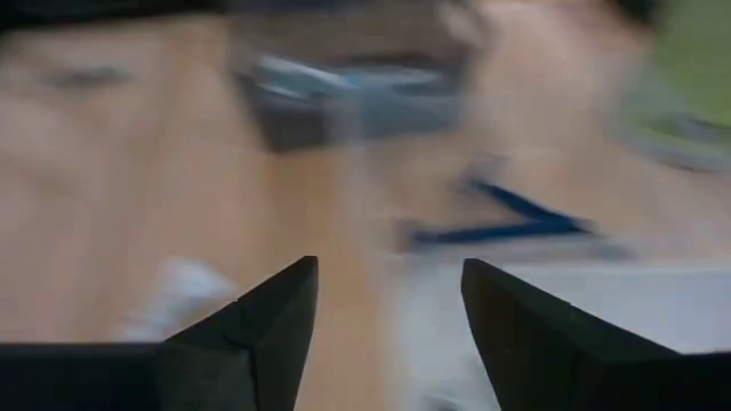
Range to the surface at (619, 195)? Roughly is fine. About 27 centimetres
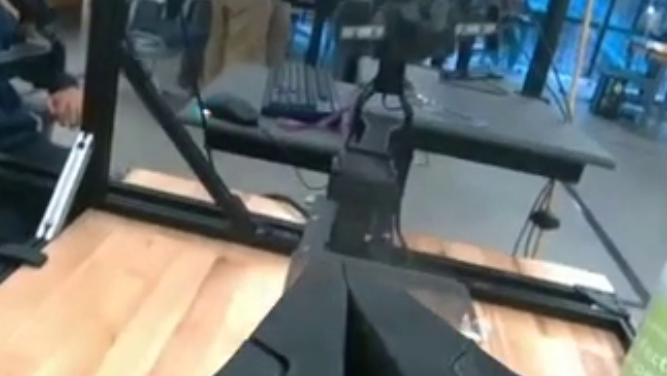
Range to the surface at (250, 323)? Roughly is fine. About 73 centimetres
